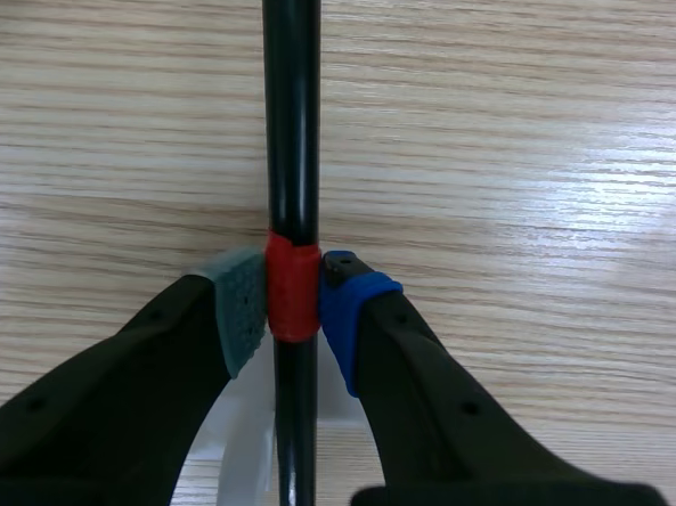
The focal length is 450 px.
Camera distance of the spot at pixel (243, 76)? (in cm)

12.6 cm from the camera.

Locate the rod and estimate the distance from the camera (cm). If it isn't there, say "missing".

(291, 152), 10.1 cm

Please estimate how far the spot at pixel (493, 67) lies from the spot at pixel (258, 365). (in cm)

About 11.5 cm.

